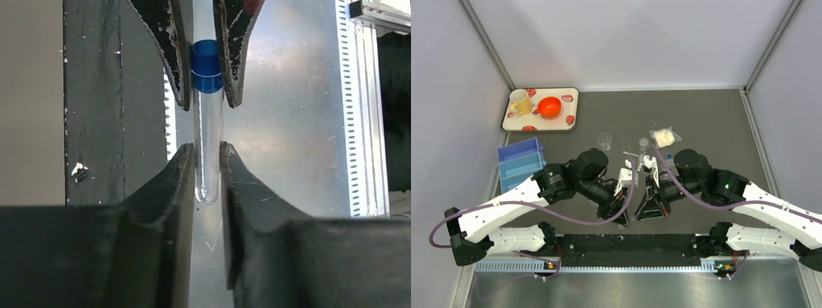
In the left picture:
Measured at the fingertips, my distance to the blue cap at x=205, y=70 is 0.053 m.
